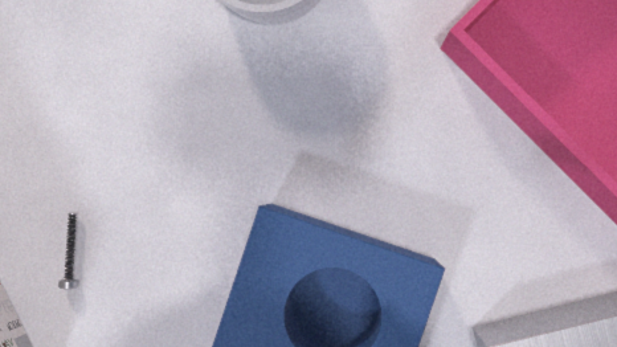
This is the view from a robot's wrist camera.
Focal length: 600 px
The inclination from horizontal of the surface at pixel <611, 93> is 0°.
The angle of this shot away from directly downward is 6°.
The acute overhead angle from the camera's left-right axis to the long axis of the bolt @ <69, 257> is 86°.
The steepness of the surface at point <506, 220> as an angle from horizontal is 0°.
